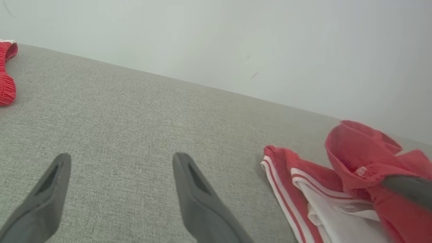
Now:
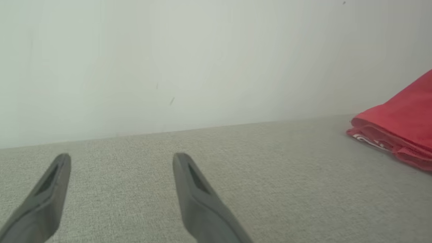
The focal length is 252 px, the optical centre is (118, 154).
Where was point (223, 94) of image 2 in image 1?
[308, 84]
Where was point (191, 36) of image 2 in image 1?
[302, 20]
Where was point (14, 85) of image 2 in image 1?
[132, 17]
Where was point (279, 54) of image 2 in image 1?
[377, 64]
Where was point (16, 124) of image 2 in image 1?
[120, 51]
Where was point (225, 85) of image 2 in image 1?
[313, 77]
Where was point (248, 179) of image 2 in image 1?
[312, 141]
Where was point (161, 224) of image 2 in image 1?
[242, 140]
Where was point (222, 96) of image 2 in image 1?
[306, 86]
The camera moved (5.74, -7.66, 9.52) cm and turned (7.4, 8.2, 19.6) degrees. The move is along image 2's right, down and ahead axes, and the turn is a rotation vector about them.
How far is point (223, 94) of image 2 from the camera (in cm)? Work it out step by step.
Match in image 1: (308, 84)
Lens distortion: too large to triangulate
Depth ≈ 54.9 cm
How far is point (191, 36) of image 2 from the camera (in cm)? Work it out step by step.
Match in image 1: (302, 20)
Lens distortion: too large to triangulate
Depth ≈ 48.1 cm
